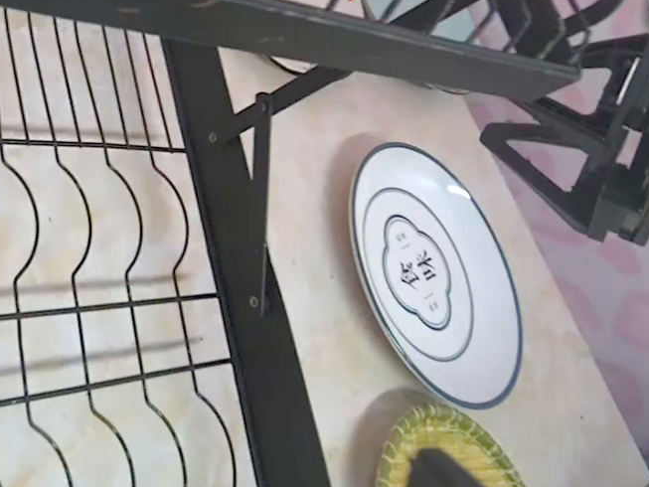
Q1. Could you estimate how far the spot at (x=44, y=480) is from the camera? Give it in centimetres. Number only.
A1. 33.3

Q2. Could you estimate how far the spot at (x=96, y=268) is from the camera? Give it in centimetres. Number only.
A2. 38.6

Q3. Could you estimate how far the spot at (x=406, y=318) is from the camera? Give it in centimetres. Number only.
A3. 60.3

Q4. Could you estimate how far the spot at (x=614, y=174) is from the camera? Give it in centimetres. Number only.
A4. 45.2

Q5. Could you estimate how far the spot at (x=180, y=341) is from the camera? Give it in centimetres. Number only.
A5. 42.1

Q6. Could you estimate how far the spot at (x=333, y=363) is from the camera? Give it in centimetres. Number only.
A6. 52.4

